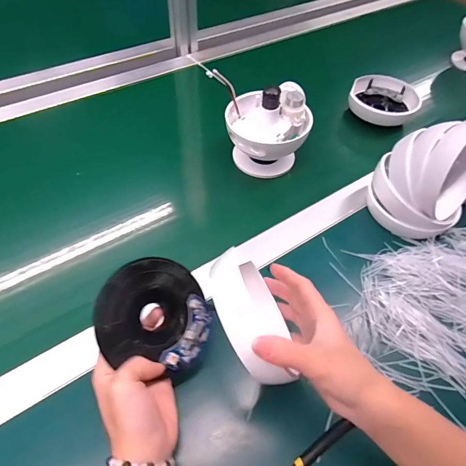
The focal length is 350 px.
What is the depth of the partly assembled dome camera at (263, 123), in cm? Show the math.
Endpoints: (269, 87), (268, 178)
Real size ~ 13.0 cm
Size in pixels = sqrt((269 - 268)**2 + (178 - 87)**2) = 91 px
Depth = focal length * real size / size in pixels = 350 * 13.0 / 91 = 50.0 cm
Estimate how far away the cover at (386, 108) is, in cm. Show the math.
Endpoints: (348, 100), (421, 100)
Real size ~ 12.7 cm
Size in pixels = 421 - 348 = 73 px
Depth = focal length * real size / size in pixels = 350 * 12.7 / 73 = 60.9 cm
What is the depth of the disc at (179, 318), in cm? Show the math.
Endpoints: (92, 315), (210, 315)
Real size ~ 10.5 cm
Size in pixels = 210 - 92 = 118 px
Depth = focal length * real size / size in pixels = 350 * 10.5 / 118 = 31.1 cm
